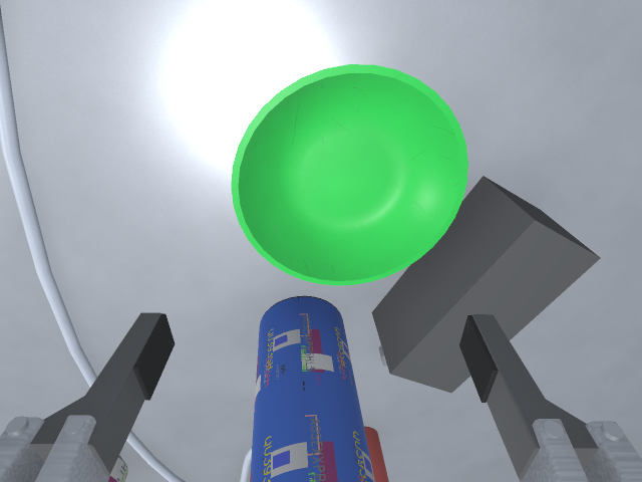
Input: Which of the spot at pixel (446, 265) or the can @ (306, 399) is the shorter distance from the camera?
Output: the can @ (306, 399)
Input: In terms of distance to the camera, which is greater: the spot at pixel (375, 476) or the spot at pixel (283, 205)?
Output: the spot at pixel (375, 476)
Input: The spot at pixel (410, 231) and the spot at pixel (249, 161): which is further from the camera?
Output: the spot at pixel (410, 231)
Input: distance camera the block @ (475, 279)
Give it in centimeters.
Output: about 17.1 centimetres
